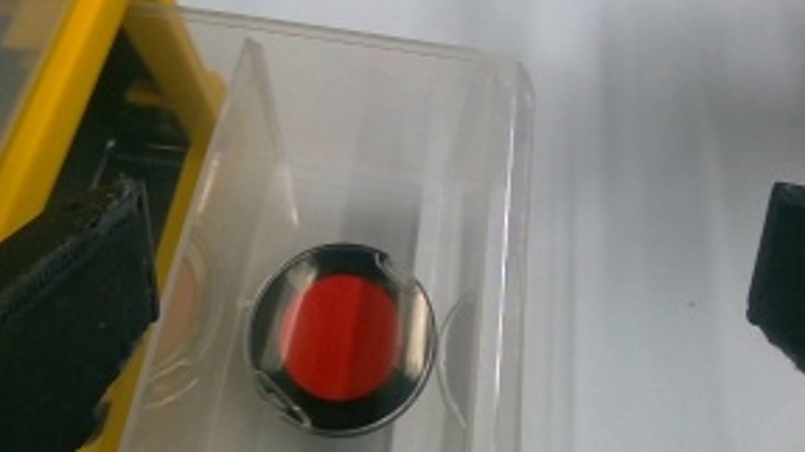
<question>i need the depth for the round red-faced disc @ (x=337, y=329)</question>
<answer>roughly 20.1 centimeters</answer>
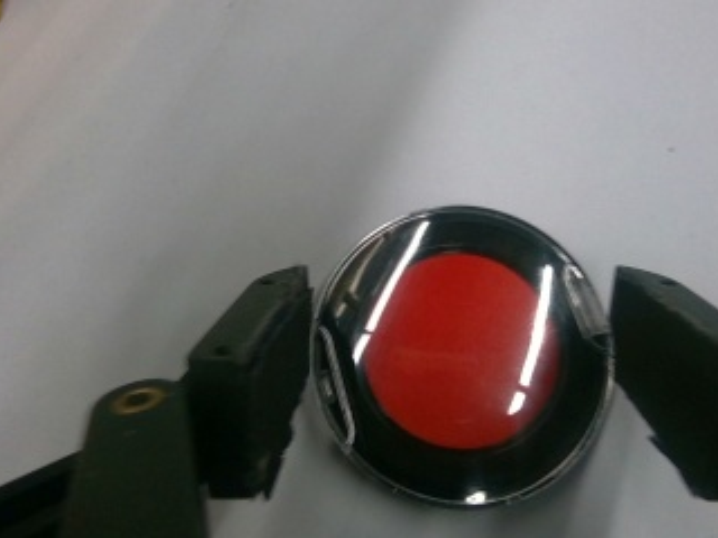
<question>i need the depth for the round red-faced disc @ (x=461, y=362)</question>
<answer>roughly 9.0 centimeters</answer>
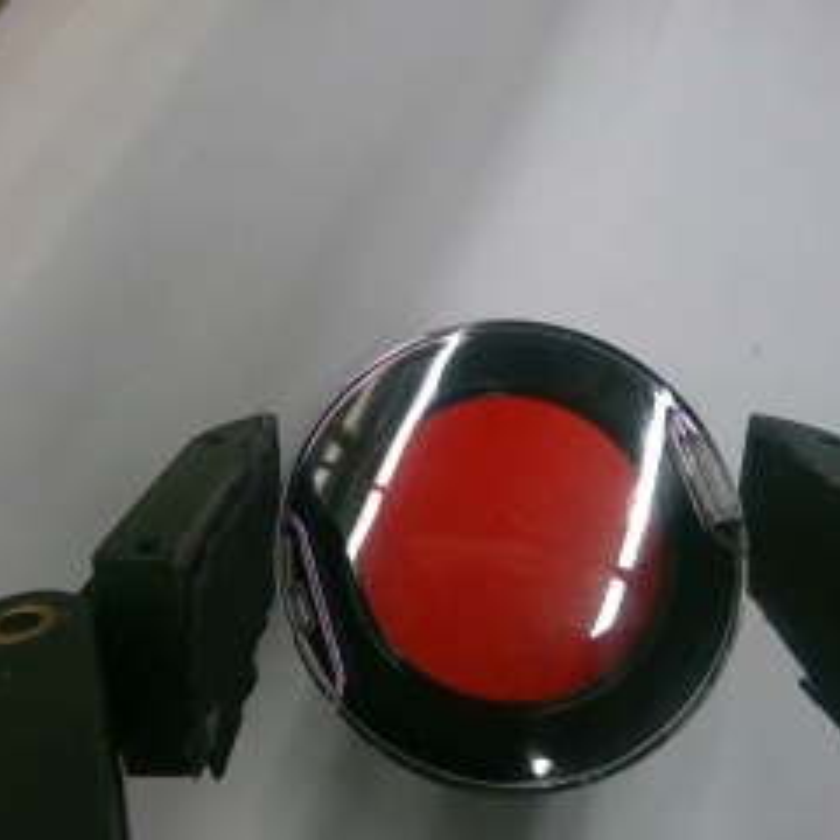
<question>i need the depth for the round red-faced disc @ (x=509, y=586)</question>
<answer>roughly 8.2 centimeters</answer>
